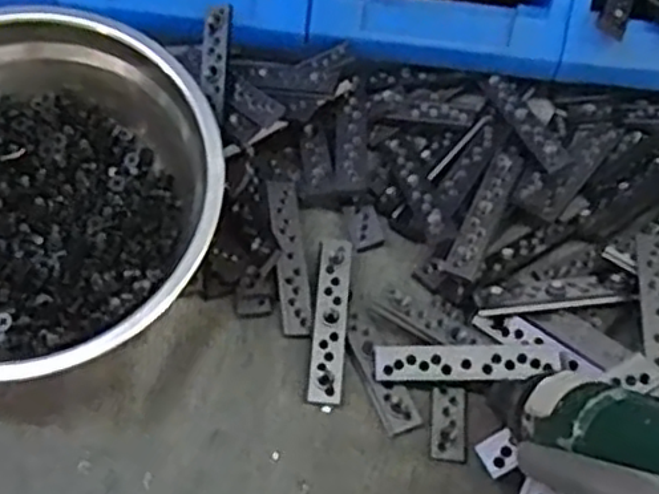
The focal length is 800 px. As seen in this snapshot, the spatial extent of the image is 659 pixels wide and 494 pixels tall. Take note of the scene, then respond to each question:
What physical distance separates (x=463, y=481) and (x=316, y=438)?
0.072 meters

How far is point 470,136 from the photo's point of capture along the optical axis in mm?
481

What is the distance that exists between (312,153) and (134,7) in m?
0.146

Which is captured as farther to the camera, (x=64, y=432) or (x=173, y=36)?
(x=173, y=36)

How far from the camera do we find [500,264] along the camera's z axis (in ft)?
1.453

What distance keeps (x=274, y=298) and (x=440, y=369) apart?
0.094 m

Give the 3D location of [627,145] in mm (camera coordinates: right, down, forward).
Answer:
(182, -62, 496)

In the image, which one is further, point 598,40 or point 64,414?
point 598,40

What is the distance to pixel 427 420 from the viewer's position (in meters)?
0.399

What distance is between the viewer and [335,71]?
47.1 cm

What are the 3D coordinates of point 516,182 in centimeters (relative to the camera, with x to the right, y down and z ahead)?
(10.5, -3.6, 45.4)

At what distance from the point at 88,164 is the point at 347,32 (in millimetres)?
173

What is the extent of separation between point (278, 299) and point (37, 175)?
0.488ft

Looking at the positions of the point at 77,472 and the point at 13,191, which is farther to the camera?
the point at 13,191

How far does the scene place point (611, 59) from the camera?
1.581 feet

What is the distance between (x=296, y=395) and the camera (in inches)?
15.86

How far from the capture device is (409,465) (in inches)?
15.31

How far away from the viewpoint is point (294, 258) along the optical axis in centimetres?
43.6

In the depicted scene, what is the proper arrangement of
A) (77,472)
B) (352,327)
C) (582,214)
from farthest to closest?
(582,214)
(352,327)
(77,472)

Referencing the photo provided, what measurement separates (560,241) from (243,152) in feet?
0.615

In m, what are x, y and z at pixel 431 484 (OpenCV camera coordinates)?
(0.048, 0.113, 0.385)

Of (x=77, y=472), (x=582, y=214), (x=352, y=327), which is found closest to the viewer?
(x=77, y=472)

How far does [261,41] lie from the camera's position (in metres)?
0.490
